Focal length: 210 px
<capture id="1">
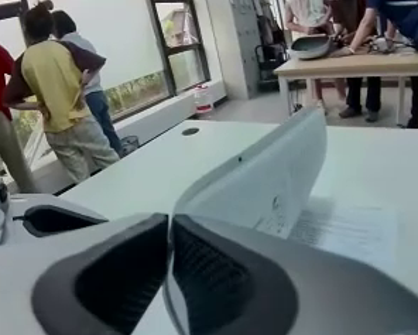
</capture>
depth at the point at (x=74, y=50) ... 91 cm
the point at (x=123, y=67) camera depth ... 230 cm
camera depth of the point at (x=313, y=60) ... 141 cm
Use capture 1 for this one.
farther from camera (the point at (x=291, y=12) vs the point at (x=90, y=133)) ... the point at (x=291, y=12)
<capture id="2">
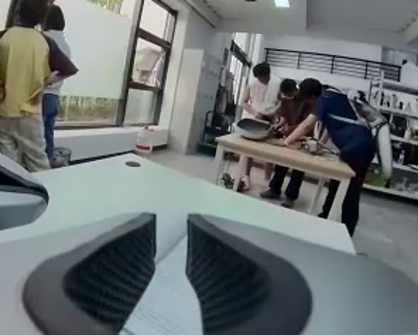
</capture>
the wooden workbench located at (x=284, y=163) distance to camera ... 148 cm
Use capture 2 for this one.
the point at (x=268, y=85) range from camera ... 235 cm
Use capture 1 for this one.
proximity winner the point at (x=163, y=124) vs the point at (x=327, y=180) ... the point at (x=327, y=180)
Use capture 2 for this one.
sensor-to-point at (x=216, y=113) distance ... 447 cm
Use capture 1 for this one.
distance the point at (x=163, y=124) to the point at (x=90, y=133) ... 152 cm
